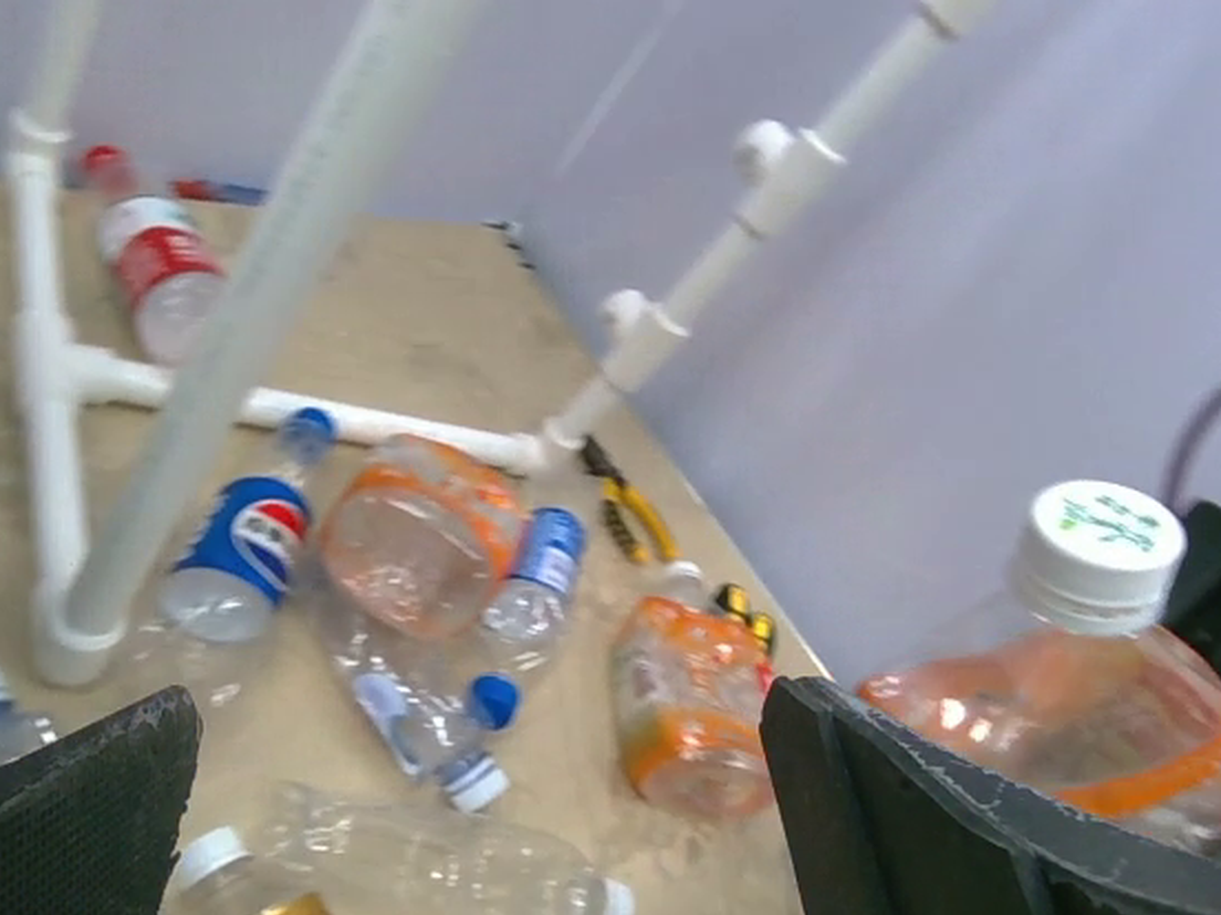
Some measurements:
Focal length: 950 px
Measured in real life, the narrower of the bottle near (496, 878) and the white cap near (1102, 540) is the white cap.
To place the white cap near (1102, 540) at the bottle near (496, 878), the robot would have to move it horizontally to the left in the image.
versus the bottle near (496, 878), the white cap near (1102, 540) in camera depth: closer
In image terms, the vertical direction the white cap near (1102, 540) must move to reach the bottle near (496, 878) is down.
